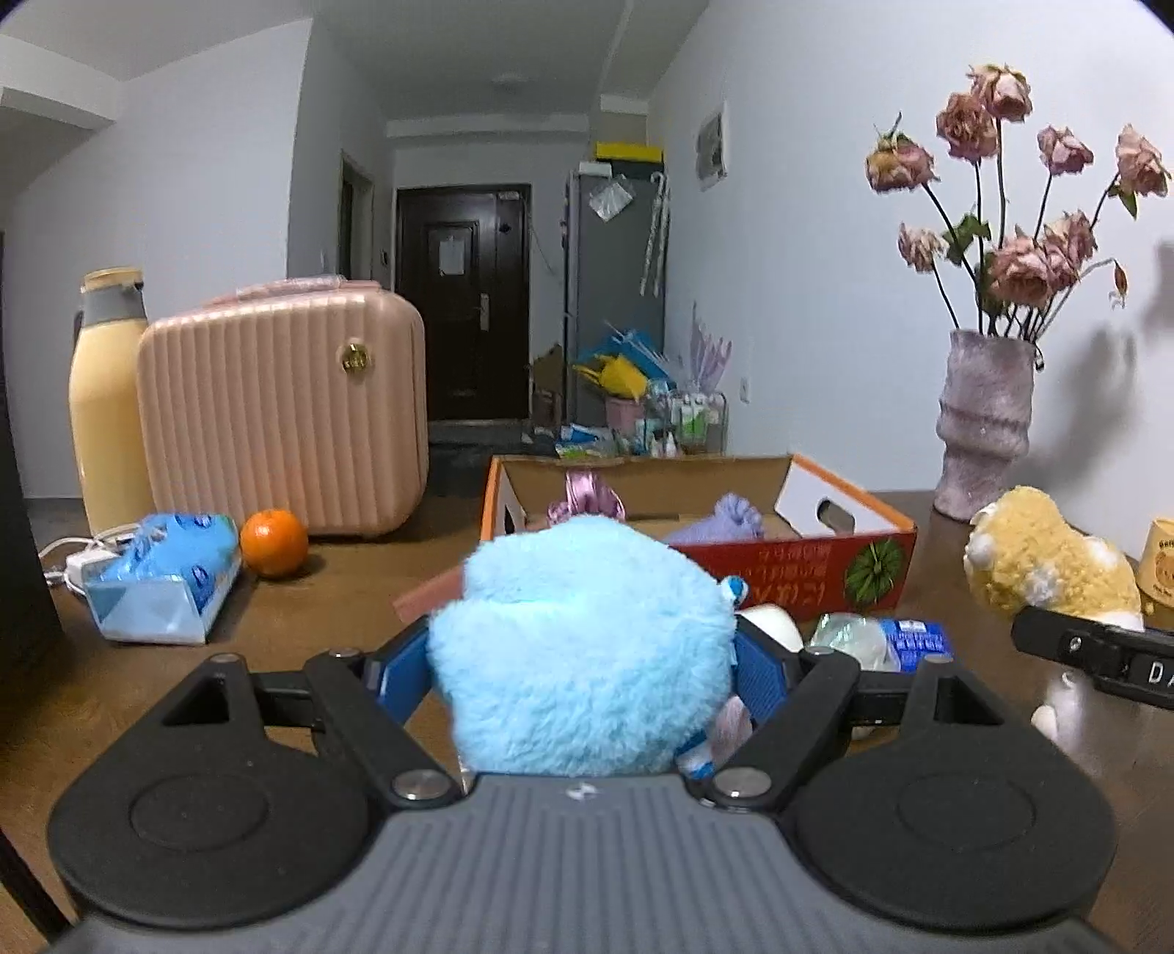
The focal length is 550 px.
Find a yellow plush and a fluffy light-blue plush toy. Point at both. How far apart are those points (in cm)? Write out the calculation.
Yellow plush: at (1025, 558), depth ≈ 16.5 cm
Fluffy light-blue plush toy: at (585, 654), depth ≈ 12.0 cm
Gap across the image ≈ 17.6 cm
Depth gap = 16.5 - 12.0 = 4.5 cm
Total distance = √(gap across the image² + depth gap²) = √(17.6² + 4.5²) = 18.2 cm
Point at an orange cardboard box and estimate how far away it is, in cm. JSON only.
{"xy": [833, 551], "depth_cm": 36.7}
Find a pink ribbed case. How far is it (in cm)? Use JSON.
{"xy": [287, 392], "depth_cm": 44.8}
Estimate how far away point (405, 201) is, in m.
4.201
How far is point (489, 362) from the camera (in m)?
4.771
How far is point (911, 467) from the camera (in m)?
1.027
